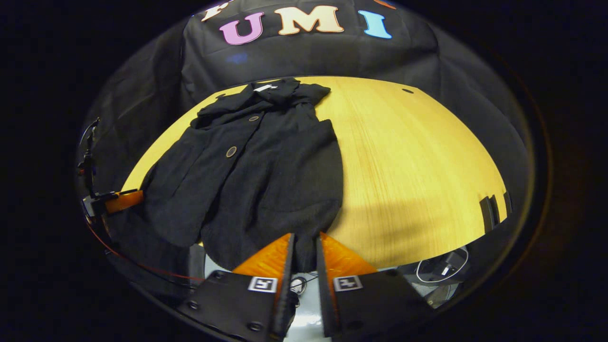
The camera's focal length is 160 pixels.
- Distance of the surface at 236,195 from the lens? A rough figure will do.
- I'd say 17 cm.
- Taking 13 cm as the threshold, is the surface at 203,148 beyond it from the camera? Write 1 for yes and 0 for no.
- 1
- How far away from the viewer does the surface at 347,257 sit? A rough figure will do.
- Its depth is about 10 cm.
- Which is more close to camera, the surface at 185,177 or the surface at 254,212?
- the surface at 254,212
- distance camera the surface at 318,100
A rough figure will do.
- 31 cm from the camera.
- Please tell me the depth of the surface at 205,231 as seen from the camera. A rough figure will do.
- 15 cm.
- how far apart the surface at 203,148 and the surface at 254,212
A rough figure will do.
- Roughly 19 cm in a straight line.
